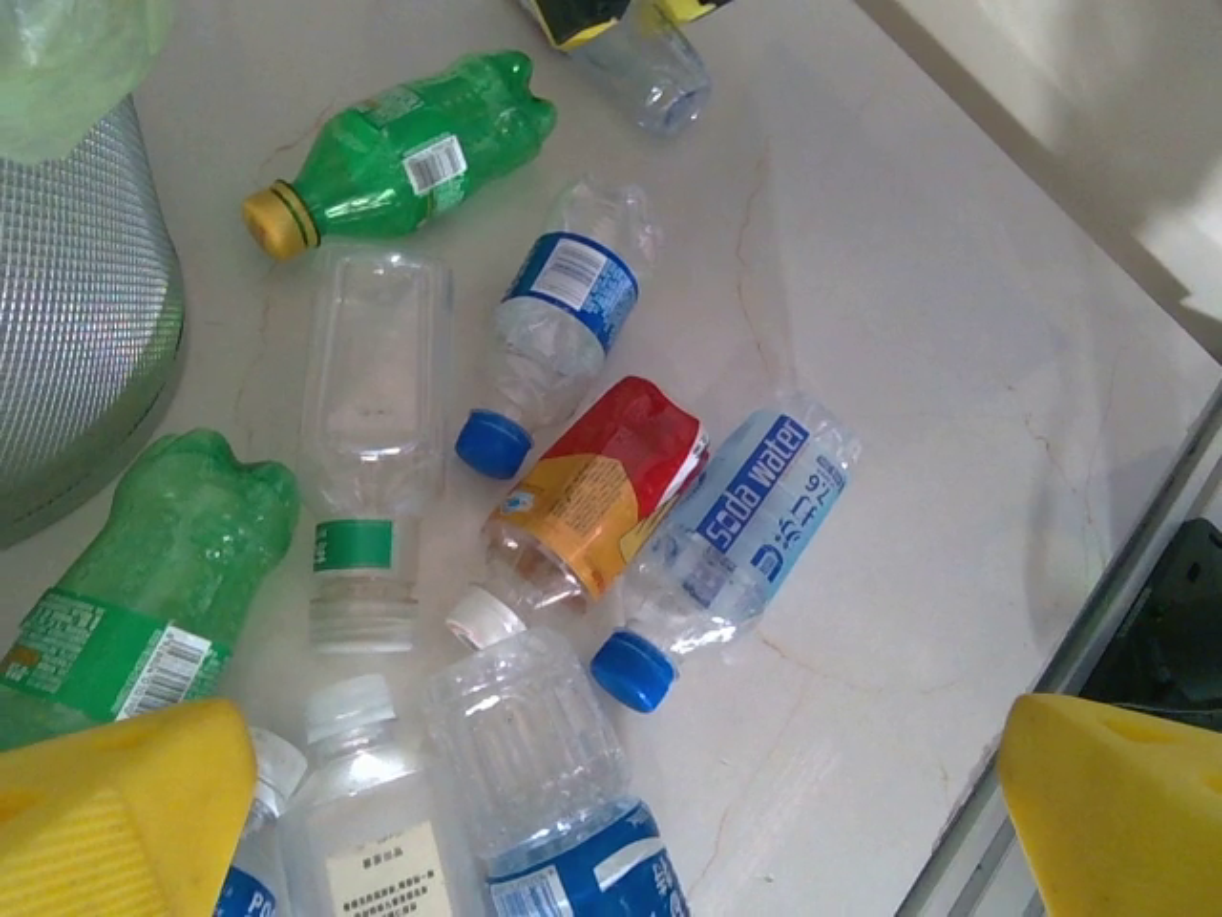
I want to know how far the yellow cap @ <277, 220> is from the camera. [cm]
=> 32 cm or so.
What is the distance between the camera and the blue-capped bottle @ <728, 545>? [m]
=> The depth is 0.31 m.
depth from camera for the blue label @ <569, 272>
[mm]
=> The blue label @ <569, 272> sits about 338 mm away.
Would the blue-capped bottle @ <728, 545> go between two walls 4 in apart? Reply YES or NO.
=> YES
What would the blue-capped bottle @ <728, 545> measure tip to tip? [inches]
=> I'd put the blue-capped bottle @ <728, 545> at 6 in.
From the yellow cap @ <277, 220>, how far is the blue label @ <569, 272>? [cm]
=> Estimated: 13 cm.
